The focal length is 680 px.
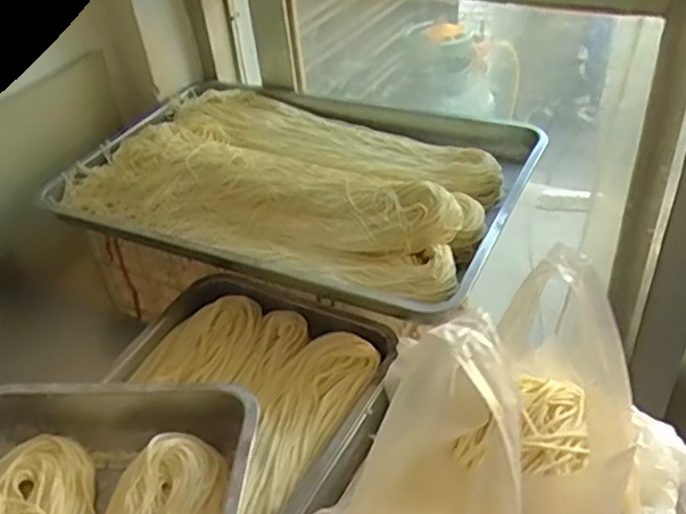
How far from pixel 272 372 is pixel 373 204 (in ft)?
0.715

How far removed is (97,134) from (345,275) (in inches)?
21.80

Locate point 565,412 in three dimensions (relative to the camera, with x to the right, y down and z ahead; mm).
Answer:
(179, 125, 543)

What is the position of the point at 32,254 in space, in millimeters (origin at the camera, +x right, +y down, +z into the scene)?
(-452, -4, 985)

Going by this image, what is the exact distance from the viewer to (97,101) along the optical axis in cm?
103.5

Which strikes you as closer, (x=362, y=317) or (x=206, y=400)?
(x=206, y=400)

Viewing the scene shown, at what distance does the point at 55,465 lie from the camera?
0.623m

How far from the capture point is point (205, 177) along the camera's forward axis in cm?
85.8

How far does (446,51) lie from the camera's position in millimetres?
1493

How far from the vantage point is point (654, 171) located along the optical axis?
2.987ft

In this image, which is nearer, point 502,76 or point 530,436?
point 530,436

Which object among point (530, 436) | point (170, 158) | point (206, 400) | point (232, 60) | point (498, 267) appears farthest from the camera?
point (498, 267)

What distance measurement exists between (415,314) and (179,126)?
47.0 cm

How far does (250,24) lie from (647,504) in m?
0.805

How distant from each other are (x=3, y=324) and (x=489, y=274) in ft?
3.550

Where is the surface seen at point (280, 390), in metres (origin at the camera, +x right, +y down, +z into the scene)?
(-0.066, 0.140, 0.711)

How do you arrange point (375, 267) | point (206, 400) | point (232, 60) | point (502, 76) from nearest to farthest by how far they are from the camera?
point (206, 400) < point (375, 267) < point (232, 60) < point (502, 76)

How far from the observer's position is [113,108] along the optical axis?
105.3 centimetres

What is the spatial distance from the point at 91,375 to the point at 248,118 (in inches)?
18.14

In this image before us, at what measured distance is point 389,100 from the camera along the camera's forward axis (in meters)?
1.008

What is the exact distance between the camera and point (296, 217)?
0.788 metres

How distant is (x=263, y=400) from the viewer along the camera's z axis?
69.8cm
